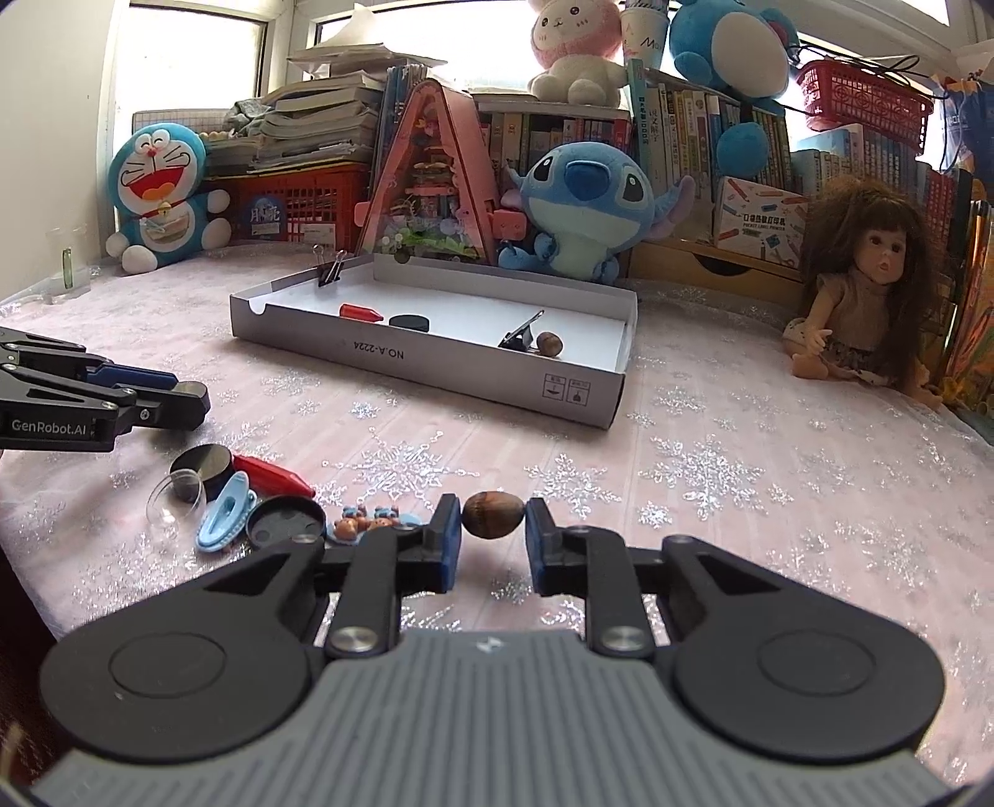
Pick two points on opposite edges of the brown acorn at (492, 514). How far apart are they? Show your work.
Actual span ≈ 1.5 cm
Endpoints: (492, 491), (492, 539)
Apparent span = 539 - 491 = 48 px
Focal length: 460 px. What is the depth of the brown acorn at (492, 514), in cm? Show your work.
Depth = focal length * actual span / apparent span = 460 * 1.5 / 48 = 14.4 cm
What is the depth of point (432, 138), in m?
0.461
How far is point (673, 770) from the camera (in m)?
0.033
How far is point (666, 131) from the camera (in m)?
0.516
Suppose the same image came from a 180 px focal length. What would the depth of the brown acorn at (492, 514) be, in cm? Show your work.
Depth = focal length * actual span / apparent span = 180 * 1.5 / 48 = 5.6 cm
